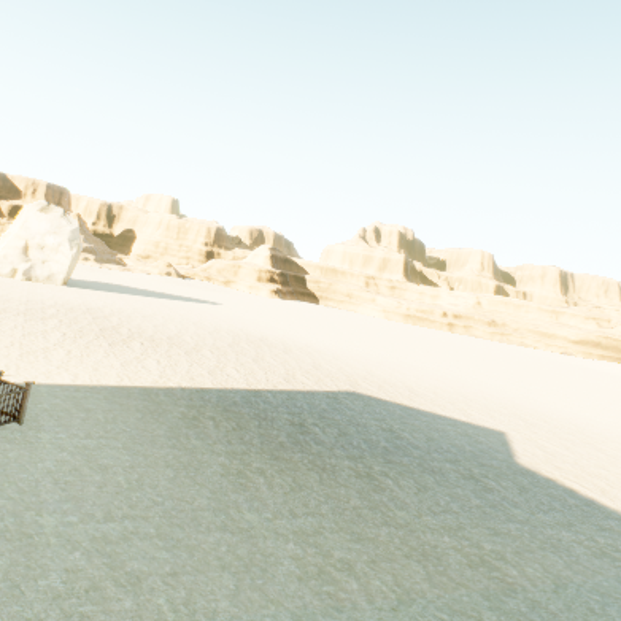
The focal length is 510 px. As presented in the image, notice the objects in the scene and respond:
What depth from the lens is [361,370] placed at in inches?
1235

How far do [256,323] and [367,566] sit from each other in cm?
3637

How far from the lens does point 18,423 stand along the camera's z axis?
11922mm

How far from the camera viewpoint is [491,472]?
17.1 m

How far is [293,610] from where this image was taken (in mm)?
8019

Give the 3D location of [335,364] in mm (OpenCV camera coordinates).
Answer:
(1326, 3063, 31686)

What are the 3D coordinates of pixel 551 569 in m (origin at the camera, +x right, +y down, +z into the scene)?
(4.67, 5.01, 11.51)

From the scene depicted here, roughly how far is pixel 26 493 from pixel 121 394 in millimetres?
7033

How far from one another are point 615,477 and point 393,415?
7.60 meters

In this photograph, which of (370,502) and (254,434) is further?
(254,434)

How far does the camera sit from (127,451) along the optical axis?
12.0 metres

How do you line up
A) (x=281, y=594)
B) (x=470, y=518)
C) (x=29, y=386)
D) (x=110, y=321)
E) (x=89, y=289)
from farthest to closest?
1. (x=89, y=289)
2. (x=110, y=321)
3. (x=470, y=518)
4. (x=29, y=386)
5. (x=281, y=594)

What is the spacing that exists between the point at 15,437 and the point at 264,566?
21.0 ft

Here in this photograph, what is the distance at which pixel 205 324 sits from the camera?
37.2m

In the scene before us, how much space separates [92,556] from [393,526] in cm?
621

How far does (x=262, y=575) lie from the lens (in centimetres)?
865

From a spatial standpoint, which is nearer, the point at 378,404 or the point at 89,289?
the point at 378,404

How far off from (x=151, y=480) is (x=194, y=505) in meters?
1.23

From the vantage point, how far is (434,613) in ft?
29.2

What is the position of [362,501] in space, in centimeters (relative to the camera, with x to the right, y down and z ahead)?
(109, 424, 1252)

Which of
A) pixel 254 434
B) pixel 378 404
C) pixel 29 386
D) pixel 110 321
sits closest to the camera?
pixel 29 386

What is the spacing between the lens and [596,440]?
2582cm

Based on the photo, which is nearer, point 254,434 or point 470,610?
point 470,610
